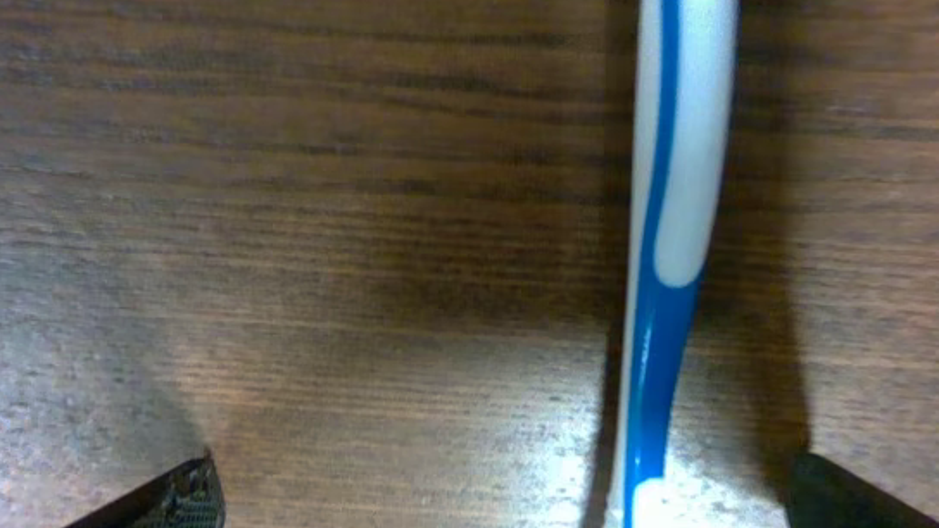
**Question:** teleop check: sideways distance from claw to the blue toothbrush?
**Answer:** Right: 2.3 cm.

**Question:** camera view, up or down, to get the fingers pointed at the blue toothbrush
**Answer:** Up.

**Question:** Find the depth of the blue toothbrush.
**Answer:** About 6.5 cm.

